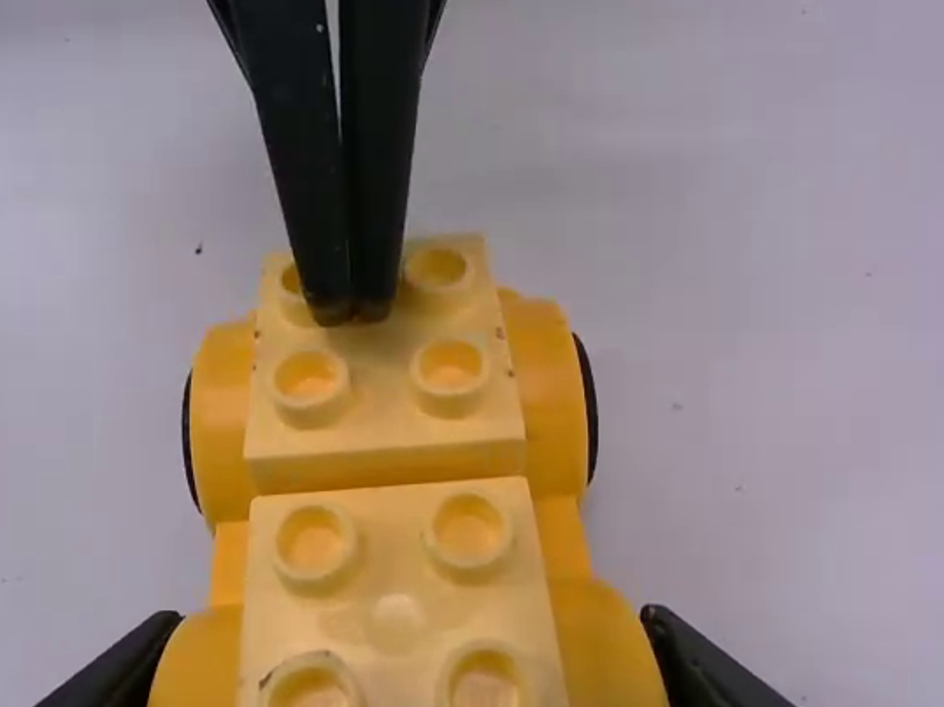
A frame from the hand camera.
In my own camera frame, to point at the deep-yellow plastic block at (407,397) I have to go up.
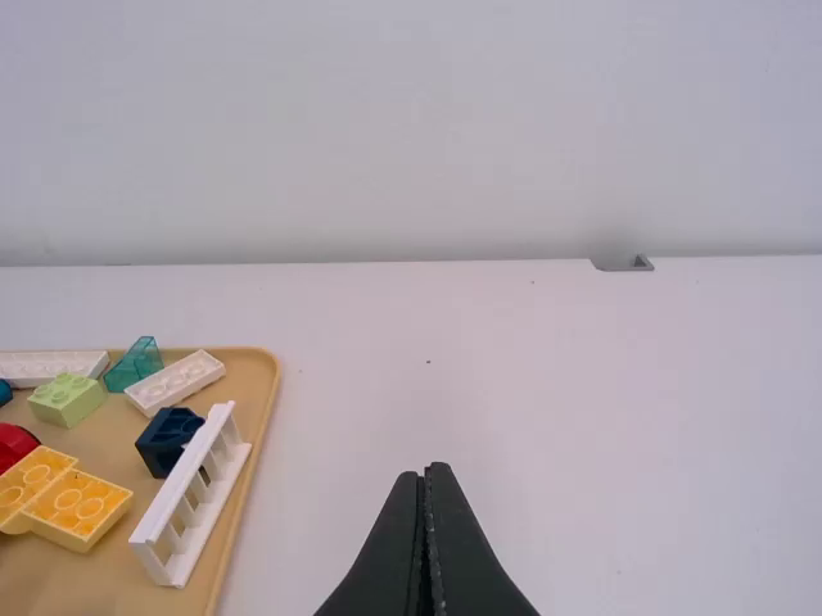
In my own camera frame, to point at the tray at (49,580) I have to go down.
